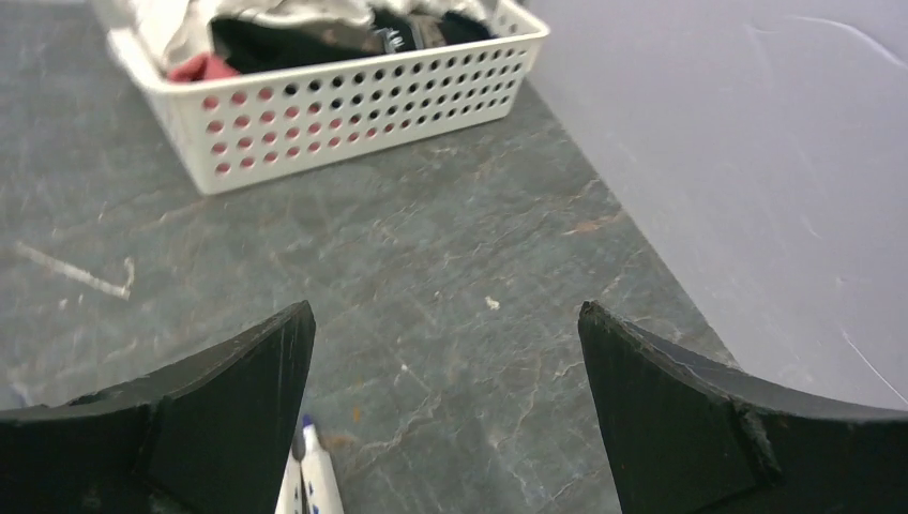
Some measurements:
[request] How far would my fingertips travel in a straight line to get to the basket at [353, 107] (centimetres)? Roughly is fine.
[reply] 21 centimeters
[request] Should the jaws be shifted right to match up with the blue-tipped pen at [312, 471]? Write 1 for yes and 0 for no.
[reply] 0
[request] Depth reading at the blue-tipped pen at [312, 471] (centimetres)? Roughly is fine.
[reply] 20 centimeters
